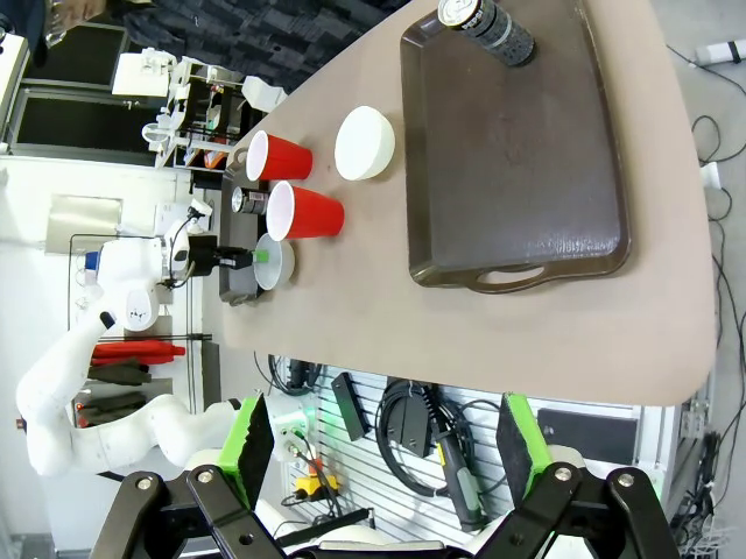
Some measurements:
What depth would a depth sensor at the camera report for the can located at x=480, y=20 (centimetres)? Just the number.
34.6
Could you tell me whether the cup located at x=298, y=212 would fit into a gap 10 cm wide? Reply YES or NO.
YES
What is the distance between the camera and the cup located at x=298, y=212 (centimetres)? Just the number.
64.0
